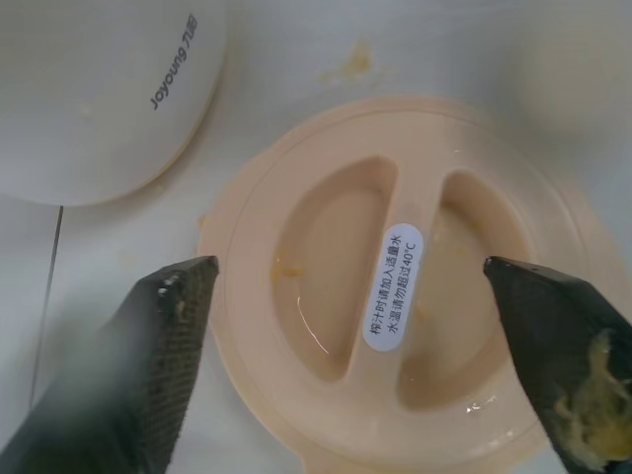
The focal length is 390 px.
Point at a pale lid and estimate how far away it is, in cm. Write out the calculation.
Pixel: (404, 287)
Edges: (285, 442), (512, 151)
Apparent size = sqrt((512 - 285)**2 + (442 - 151)**2) = 369 px
True size ~ 12.0 cm
Distance = focal length * true size / apparent size = 390 * 12.0 / 369 = 12.7 cm
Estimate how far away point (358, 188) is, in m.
0.14
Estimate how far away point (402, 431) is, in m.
0.11
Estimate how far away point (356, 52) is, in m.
0.16
